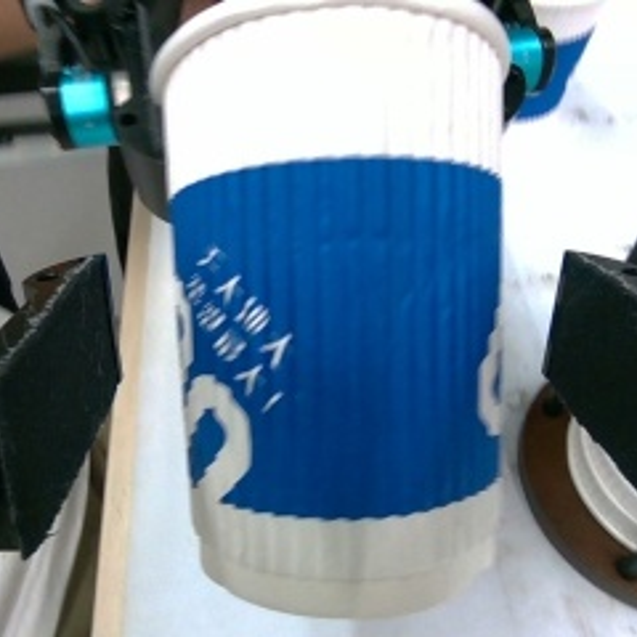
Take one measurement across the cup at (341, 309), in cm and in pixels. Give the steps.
Actual size ≈ 5.4 cm
Edge pixels: (176, 309), (497, 309)
Size in pixels = 497 − 176 = 321 px
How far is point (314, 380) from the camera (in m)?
0.087
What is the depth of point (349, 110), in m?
0.085
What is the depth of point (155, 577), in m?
0.223
